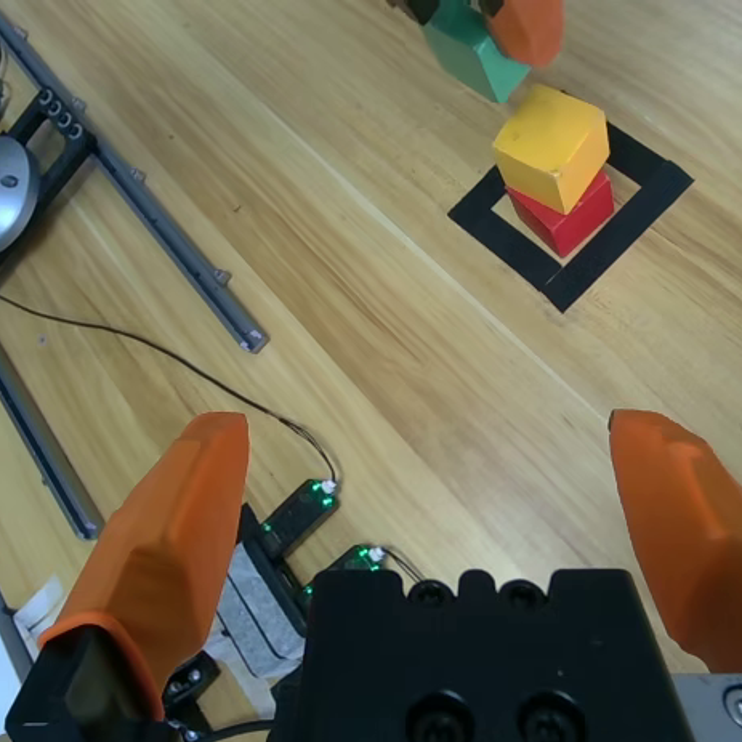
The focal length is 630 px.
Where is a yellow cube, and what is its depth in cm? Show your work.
Pixel: (553, 145)
Edge pixels: (506, 123), (599, 170)
Size in pixels = √((599 - 506)² + (170 - 123)²) = 104 px
Actual size ≈ 5.3 cm
Distance = focal length × actual size / size in pixels = 630 × 5.3 / 104 = 32.1 cm
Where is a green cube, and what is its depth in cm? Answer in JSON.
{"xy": [460, 40], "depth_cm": 25.3}
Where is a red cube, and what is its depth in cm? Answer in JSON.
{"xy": [563, 231], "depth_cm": 34.4}
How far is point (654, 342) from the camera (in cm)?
34.1
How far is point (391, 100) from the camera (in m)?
0.434
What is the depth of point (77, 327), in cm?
51.0
